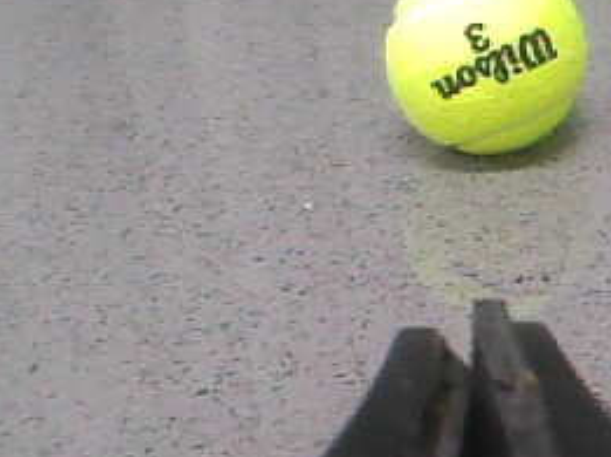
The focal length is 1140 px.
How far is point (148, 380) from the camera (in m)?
0.282
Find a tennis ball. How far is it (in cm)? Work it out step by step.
Location: (488, 41)
Opposite edges: (395, 22), (579, 84)
Size in pixels = sqrt((579 - 395)^2 + (84 - 22)^2) = 194 px
Actual size: about 6.4 cm
Distance = focal length * actual size / size in pixels = 1140 * 6.4 / 194 = 37.6 cm
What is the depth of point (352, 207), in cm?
36.3
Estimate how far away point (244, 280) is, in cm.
32.6
